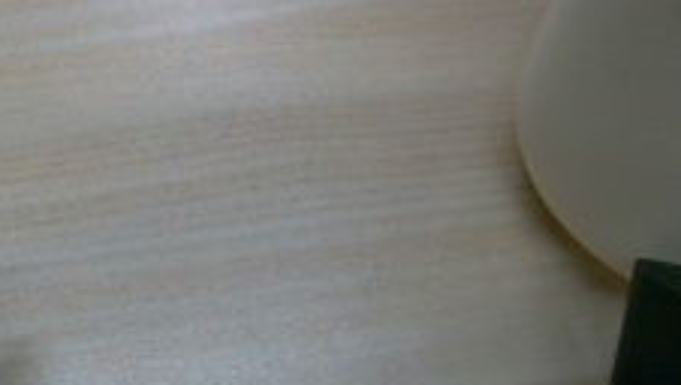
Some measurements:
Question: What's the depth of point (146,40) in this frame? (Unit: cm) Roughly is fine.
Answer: ~14 cm

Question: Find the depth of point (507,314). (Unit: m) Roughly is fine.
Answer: ~0.11 m

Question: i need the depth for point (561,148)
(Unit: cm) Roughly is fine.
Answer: ~11 cm

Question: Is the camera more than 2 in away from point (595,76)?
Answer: yes

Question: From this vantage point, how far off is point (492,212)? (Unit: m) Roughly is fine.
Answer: ~0.13 m

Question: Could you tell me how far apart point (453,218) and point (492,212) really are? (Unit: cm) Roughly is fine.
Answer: ~1 cm

